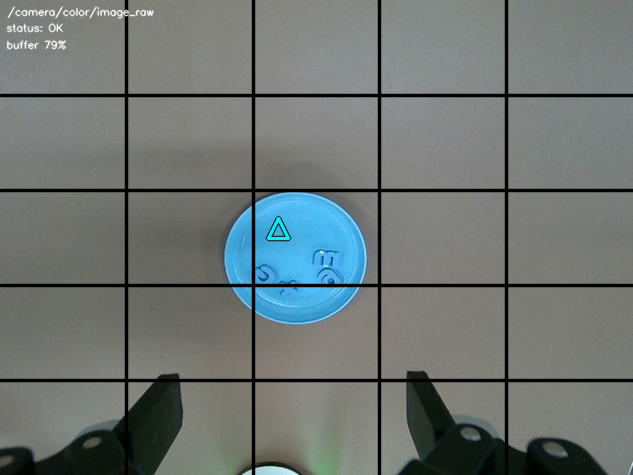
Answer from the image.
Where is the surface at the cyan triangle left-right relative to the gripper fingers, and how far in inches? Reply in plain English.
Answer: Roughly 1.7 in left for the surface at the cyan triangle.
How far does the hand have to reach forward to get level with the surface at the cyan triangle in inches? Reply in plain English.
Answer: 15.0 in.
